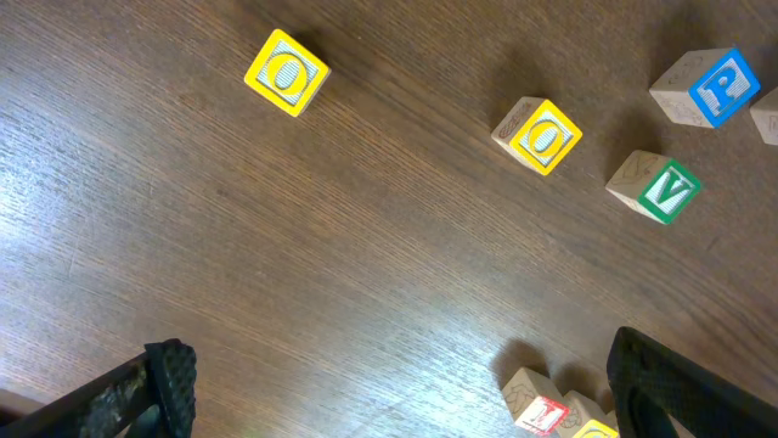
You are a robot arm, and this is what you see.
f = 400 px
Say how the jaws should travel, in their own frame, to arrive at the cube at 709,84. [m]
right: 0.172 m, up: 0.045 m, forward: 0.150 m

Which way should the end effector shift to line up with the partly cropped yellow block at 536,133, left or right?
right

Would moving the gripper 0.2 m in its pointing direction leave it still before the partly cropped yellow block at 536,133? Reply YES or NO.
NO

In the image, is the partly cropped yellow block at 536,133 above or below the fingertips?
above

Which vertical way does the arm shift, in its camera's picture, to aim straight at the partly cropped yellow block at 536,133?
up

